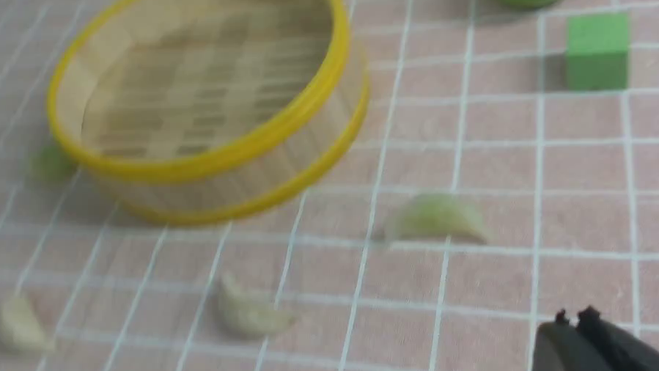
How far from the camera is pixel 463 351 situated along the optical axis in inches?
13.91

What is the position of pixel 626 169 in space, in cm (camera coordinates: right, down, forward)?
(17.2, -0.9, 39.2)

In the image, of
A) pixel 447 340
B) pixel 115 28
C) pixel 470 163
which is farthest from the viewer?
pixel 115 28

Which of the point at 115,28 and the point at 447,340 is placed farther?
the point at 115,28

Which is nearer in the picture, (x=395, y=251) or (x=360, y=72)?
(x=395, y=251)

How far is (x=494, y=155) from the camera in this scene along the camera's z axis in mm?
423

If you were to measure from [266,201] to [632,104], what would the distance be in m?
0.24

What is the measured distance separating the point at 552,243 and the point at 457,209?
0.186 ft

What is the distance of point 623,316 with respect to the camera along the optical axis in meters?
0.34

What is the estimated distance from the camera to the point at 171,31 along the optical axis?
21.26 inches

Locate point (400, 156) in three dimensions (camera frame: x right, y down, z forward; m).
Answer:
(0.047, -0.019, 0.442)

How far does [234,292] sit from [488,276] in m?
0.15

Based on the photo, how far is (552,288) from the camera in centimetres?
36.2

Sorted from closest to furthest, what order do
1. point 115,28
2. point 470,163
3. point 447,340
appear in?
point 447,340 < point 470,163 < point 115,28

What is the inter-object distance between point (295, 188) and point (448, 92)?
0.13 meters

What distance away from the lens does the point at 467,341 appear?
14.02 inches

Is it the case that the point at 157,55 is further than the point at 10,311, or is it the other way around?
the point at 157,55

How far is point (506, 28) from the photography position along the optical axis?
487 mm

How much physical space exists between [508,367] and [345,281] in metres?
0.10

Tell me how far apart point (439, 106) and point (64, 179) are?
290mm

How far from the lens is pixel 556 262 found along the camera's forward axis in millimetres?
370

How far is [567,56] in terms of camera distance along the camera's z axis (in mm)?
413

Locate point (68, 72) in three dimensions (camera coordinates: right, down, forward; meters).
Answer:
(-0.189, -0.081, 0.482)
